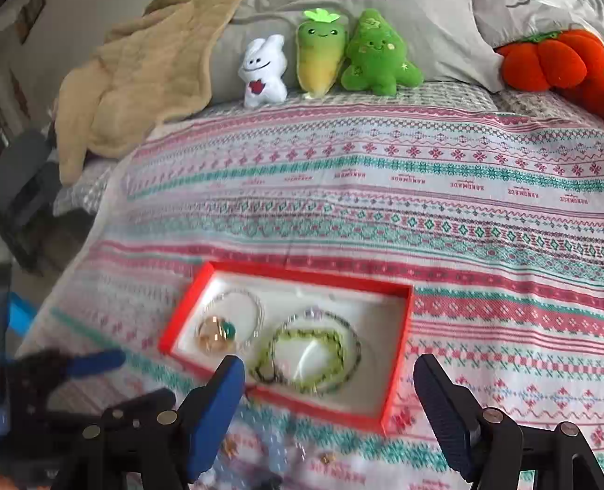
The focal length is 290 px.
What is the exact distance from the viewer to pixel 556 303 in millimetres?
171

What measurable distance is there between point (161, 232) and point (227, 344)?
25.3 centimetres

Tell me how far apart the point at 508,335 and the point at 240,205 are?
31.9 centimetres

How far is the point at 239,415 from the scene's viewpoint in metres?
0.198

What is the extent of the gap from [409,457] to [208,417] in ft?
0.492

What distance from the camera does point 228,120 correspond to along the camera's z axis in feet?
1.663

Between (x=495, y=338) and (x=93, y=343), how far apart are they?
1.396ft

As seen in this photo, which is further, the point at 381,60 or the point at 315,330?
the point at 381,60

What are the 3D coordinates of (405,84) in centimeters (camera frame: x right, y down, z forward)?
(20.2, -34.4, 50.9)

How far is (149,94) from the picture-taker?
73.5cm

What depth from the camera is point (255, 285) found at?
0.236 meters

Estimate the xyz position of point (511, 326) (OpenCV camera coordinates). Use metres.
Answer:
(0.161, 0.059, 0.173)

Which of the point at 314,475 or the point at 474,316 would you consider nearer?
the point at 314,475

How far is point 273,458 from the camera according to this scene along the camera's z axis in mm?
168

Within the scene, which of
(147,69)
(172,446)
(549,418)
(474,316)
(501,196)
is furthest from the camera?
(147,69)

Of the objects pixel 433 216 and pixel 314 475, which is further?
pixel 433 216

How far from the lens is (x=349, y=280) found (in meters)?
0.196

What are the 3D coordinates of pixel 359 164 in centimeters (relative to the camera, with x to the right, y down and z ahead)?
(6.9, -10.1, 34.4)

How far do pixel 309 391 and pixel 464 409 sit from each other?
11.7 cm

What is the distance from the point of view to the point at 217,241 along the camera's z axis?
0.325 metres

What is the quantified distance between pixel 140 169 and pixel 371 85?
21.06 inches

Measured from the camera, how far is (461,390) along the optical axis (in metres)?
0.074

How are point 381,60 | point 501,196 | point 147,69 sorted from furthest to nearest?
point 147,69 → point 381,60 → point 501,196
